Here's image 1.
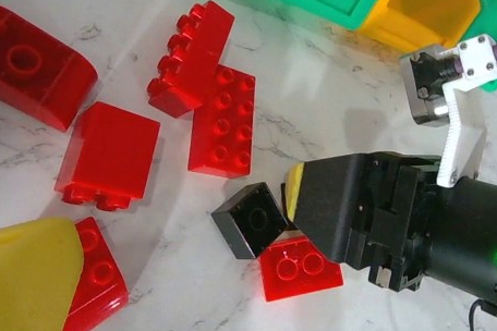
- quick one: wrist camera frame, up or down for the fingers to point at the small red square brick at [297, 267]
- Down
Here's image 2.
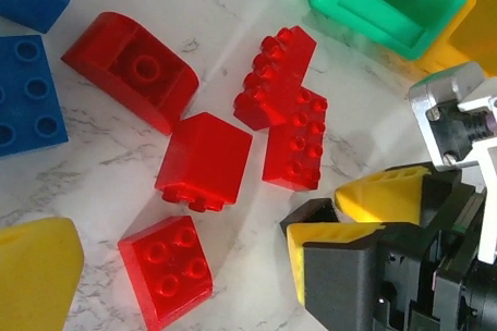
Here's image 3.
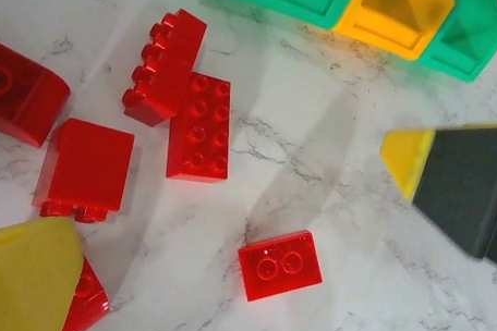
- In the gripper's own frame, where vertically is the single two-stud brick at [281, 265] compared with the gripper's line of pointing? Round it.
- Down by 14 cm
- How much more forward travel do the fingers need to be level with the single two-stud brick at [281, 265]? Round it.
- 11 cm
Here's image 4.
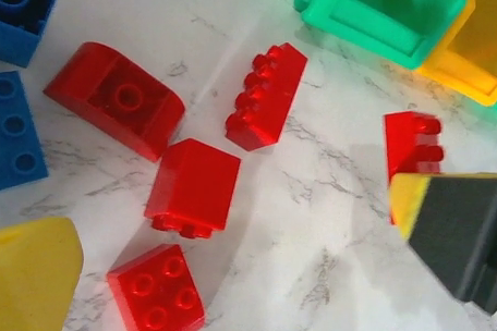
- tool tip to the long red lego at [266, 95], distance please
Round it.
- 16 cm
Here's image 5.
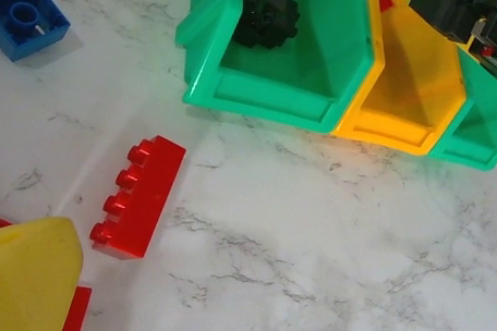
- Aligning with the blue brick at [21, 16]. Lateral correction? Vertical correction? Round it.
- Left by 15 cm; up by 0 cm
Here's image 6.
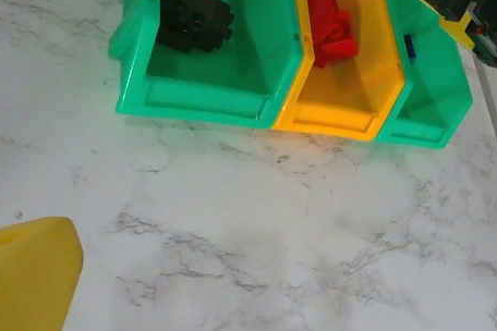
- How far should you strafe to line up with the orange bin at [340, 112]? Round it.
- Right by 4 cm
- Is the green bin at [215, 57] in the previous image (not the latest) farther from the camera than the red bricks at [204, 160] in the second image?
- Yes
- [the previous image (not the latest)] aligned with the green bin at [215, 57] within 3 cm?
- No
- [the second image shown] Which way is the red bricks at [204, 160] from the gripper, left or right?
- Left
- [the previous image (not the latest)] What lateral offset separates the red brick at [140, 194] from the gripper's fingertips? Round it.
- Left by 8 cm
